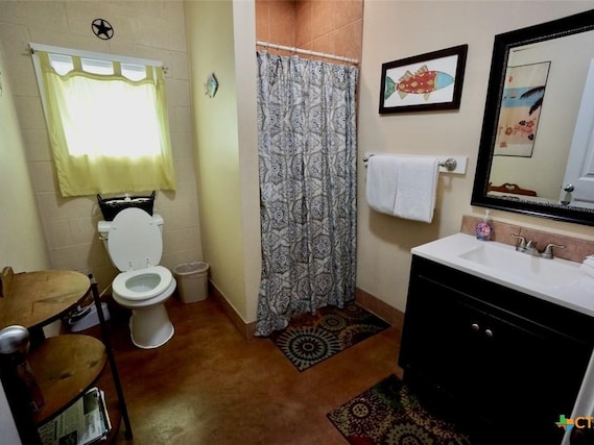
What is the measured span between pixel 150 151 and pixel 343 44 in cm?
172

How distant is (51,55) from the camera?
2.08 m

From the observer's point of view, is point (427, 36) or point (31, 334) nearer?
point (31, 334)

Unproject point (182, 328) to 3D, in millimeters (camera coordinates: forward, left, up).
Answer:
(2297, 857, -800)

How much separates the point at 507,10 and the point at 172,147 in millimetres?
2392

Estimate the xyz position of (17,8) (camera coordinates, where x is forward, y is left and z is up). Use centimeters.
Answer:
(196, 174, 134)

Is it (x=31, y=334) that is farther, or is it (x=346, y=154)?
(x=346, y=154)

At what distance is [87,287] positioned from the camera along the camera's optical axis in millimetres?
1194

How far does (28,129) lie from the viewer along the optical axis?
2.11 m

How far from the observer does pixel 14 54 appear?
1.99 meters

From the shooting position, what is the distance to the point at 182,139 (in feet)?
8.50

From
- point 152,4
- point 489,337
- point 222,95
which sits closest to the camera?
point 489,337

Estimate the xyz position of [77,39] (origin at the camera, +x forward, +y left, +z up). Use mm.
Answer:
(2141, 1503, 1265)

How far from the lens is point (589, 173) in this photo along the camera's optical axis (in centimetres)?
125

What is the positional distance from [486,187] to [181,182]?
2.31 m

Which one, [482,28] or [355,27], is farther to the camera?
[355,27]

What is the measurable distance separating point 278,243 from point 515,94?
1591 millimetres

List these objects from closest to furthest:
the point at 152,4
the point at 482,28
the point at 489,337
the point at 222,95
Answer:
1. the point at 489,337
2. the point at 482,28
3. the point at 222,95
4. the point at 152,4

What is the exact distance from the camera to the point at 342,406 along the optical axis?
5.22 feet

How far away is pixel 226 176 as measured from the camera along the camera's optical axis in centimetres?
209

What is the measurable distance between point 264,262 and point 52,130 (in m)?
1.71

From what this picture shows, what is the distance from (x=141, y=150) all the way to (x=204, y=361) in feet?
5.43

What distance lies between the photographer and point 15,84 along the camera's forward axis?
203cm
